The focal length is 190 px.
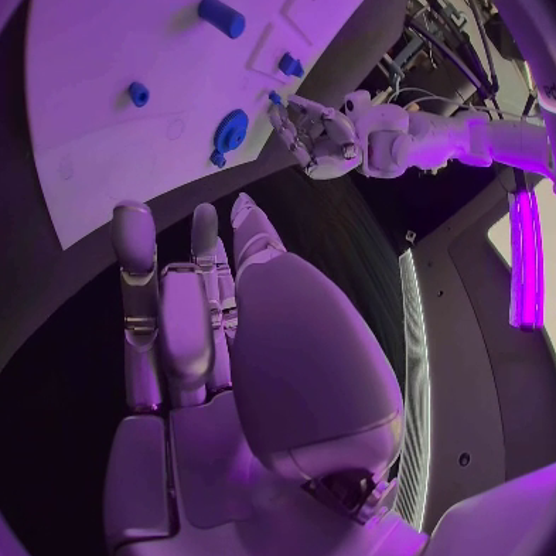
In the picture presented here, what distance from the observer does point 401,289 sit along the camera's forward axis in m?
2.172

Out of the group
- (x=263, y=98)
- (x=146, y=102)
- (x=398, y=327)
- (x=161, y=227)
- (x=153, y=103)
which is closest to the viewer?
(x=146, y=102)

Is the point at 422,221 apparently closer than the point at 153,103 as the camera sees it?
No

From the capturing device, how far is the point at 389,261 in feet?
7.257

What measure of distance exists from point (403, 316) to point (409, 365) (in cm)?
57.7

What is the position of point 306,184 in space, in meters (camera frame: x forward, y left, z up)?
(1.409, -0.224, 0.579)

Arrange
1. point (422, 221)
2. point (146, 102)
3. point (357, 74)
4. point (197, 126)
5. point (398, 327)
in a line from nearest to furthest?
point (146, 102) → point (197, 126) → point (357, 74) → point (398, 327) → point (422, 221)

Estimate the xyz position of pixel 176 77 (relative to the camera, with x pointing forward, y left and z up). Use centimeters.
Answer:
(12.0, 9.0, 14.6)

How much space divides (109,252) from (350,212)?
196.3 cm

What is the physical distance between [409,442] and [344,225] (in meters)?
1.473

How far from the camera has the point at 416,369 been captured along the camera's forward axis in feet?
4.468

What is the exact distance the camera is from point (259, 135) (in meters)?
0.341

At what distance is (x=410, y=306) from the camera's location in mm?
1889

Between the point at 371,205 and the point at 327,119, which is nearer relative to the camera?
the point at 327,119

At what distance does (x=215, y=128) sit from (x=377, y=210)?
282.9cm

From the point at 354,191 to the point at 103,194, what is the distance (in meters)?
2.595

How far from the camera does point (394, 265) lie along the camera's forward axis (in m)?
2.297

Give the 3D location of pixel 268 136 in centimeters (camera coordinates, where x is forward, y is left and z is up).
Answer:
(37.0, 1.9, 24.5)

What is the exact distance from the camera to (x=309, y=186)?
4.665 feet

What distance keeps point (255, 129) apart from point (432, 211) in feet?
10.041

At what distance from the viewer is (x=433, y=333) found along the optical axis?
1.435m

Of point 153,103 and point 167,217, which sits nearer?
point 153,103

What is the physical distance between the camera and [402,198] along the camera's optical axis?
2345 mm
